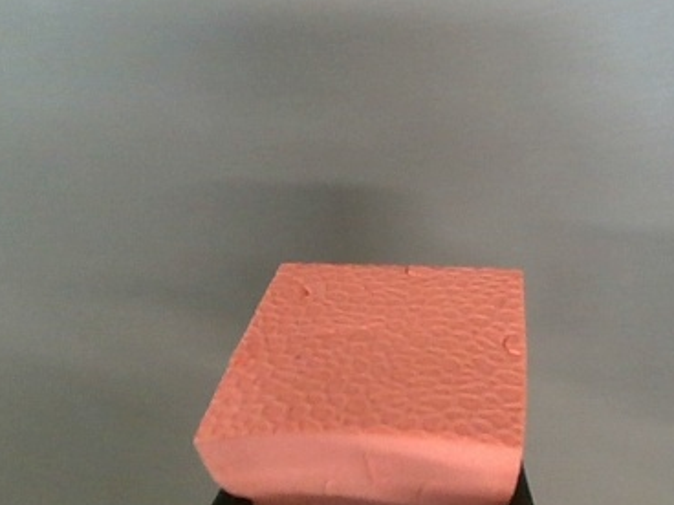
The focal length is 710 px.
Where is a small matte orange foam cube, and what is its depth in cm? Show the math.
Position in the image: (363, 418)
Endpoints: (201, 456), (518, 464)
Apparent span = sqrt((518 - 201)^2 + (464 - 456)^2) = 317 px
Real span ≈ 5.6 cm
Distance = focal length * real span / apparent span = 710 * 5.6 / 317 = 12.5 cm
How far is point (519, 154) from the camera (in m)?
0.28
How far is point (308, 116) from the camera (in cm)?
28.9
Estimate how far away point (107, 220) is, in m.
0.32
